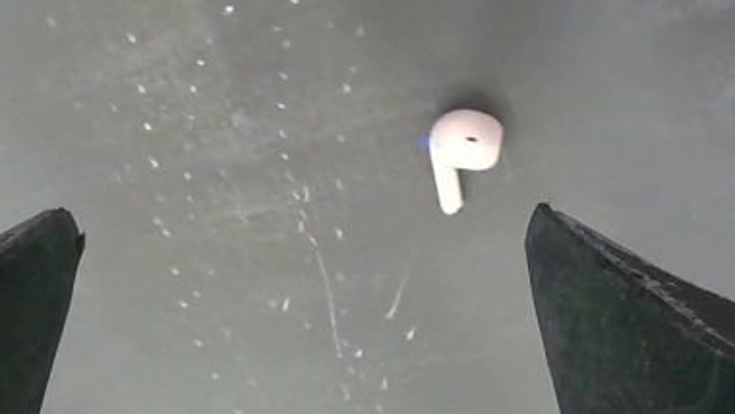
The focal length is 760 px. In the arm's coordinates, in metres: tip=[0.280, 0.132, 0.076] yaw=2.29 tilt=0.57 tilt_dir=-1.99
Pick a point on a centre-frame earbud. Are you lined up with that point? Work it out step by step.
Centre-frame earbud: at (463, 149)
Where the gripper would land: (364, 114)
Gap right in the picture: about 0.027 m
Gap up in the picture: about -0.002 m
Picture right, in the arm's axes = (cos(yaw), sin(yaw)) = (cos(2.29), sin(2.29)) = (-0.659, 0.752)
Picture up, in the arm's axes = (-sin(yaw), cos(yaw)) = (-0.752, -0.659)
Move = gap right * picture right + gap up * picture up = 0.027 * (-0.659, 0.752) + (-0.002) * (-0.752, -0.659) = (-0.016, 0.022) m
Target = tip + move = (0.280, 0.132) + (-0.016, 0.022) = (0.264, 0.154) m
Length of the move = sqrt((-0.016)^2 + 0.022^2) = 0.027 m
Lined up (within 0.02 m)? 0.027 >= 0.02, so no
